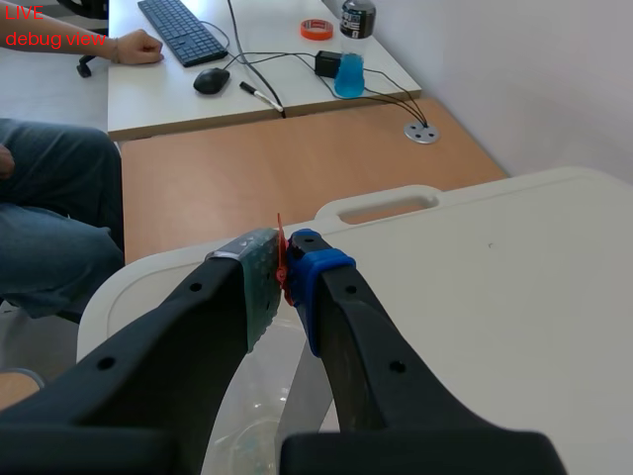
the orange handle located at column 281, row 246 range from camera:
12.8 centimeters.
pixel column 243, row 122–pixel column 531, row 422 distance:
73.2 centimeters.
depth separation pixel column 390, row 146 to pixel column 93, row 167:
29.0 centimeters.
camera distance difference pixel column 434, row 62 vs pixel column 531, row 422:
62.0 centimeters.
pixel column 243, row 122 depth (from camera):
81.1 centimeters.
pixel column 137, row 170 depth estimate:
68.8 centimeters.
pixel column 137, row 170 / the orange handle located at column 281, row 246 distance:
65.5 centimeters.
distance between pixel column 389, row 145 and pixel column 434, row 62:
26.3 centimeters.
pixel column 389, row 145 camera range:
77.1 centimeters.
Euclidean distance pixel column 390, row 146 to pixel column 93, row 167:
82.0 centimeters.
